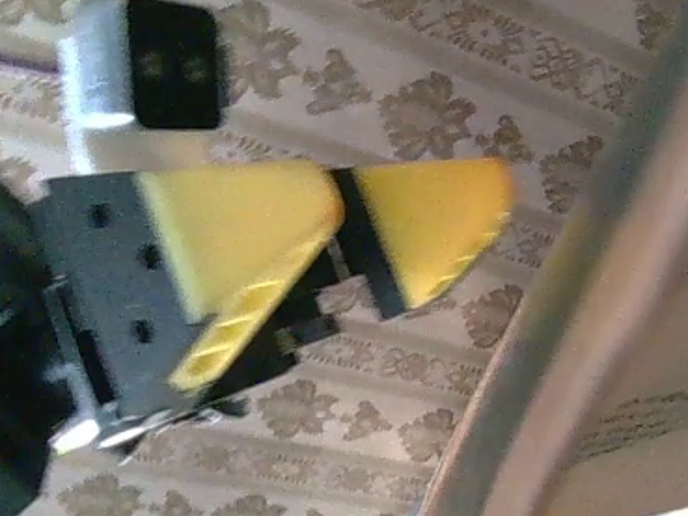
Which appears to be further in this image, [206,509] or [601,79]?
[206,509]

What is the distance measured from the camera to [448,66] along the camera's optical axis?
50.9 cm

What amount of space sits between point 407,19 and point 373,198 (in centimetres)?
26.0

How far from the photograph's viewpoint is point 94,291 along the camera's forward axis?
0.176 m

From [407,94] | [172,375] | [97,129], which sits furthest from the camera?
[407,94]

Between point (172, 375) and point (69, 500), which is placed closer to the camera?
point (172, 375)

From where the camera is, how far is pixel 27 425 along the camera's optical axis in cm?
28.6

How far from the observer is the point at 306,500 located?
2.318 ft

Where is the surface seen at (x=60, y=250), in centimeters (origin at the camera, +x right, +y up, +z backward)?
(-6.7, 0.2, -18.1)

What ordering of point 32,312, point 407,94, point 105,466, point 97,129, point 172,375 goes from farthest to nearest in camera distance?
point 105,466, point 407,94, point 32,312, point 97,129, point 172,375

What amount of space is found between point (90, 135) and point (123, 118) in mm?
14

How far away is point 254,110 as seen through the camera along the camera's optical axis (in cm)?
50.9

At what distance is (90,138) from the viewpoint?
0.240 meters

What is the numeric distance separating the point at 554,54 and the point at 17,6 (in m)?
0.349

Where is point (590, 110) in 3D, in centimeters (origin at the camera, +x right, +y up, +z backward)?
(18.6, 11.2, -53.7)

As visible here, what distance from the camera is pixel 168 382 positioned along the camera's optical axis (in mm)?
175

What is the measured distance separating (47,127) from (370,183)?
31.0 cm

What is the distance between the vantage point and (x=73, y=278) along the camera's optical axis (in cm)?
17.9

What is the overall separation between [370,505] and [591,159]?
0.402 m

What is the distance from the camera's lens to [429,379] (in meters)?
0.650

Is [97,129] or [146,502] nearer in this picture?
[97,129]

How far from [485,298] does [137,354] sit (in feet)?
1.554

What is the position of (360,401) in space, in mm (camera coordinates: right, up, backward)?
(16, -129, -652)
